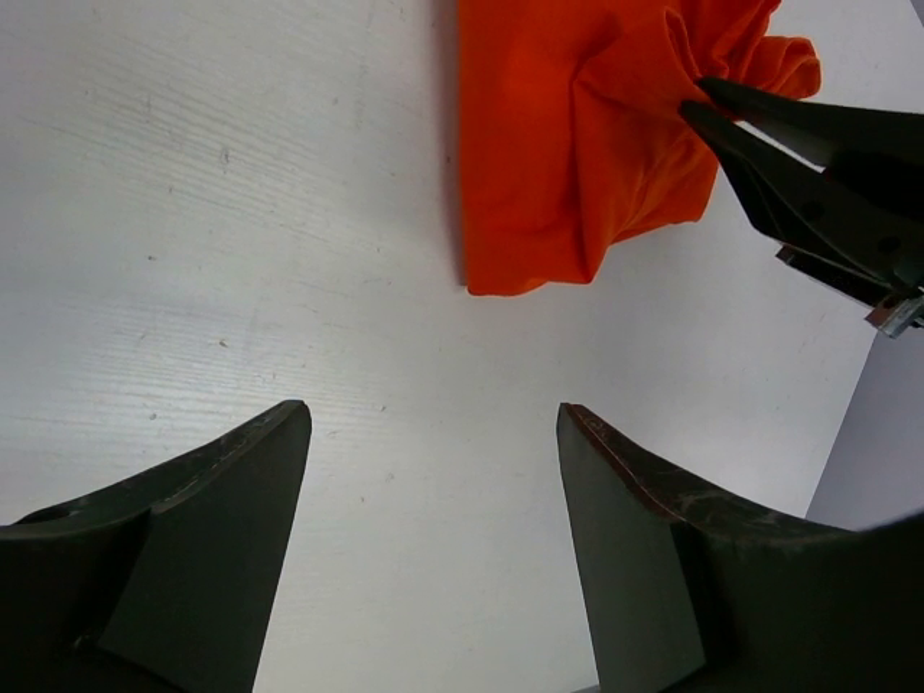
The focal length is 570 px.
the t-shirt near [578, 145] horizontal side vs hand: Right.
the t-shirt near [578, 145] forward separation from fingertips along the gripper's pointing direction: 0.179 m.
